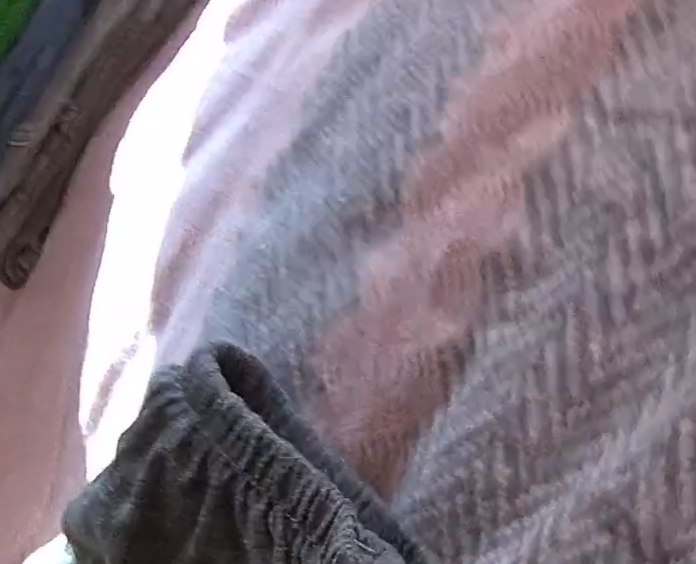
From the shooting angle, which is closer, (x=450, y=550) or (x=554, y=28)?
(x=450, y=550)

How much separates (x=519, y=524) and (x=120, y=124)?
33.9 centimetres

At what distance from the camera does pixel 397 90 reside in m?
0.234

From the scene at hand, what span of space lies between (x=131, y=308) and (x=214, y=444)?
0.187 meters

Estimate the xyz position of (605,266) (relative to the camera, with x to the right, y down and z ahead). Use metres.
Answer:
(0.061, -0.006, 0.174)

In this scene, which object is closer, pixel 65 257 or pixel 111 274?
pixel 111 274

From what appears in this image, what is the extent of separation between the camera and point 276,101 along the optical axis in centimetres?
28.1

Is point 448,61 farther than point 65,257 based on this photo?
No

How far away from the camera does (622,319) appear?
16.6 centimetres

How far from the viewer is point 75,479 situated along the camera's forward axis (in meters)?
0.356

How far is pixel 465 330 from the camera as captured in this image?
7.84 inches

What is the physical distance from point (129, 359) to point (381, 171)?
155 millimetres

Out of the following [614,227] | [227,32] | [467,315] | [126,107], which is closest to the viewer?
[614,227]

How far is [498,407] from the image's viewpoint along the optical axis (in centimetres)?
18.2

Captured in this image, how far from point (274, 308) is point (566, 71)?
116 mm

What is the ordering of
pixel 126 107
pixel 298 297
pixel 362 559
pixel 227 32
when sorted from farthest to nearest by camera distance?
pixel 126 107, pixel 227 32, pixel 298 297, pixel 362 559

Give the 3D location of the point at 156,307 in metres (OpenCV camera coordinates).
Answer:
(-0.080, 0.009, 0.309)

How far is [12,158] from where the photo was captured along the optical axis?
1.419ft

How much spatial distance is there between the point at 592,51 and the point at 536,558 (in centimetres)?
13.5

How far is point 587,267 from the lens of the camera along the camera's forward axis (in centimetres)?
17.7

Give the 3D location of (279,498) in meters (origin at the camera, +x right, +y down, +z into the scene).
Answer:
(-0.013, 0.041, 0.140)

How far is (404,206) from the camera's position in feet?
0.713

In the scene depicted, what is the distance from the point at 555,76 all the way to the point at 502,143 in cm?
2.5
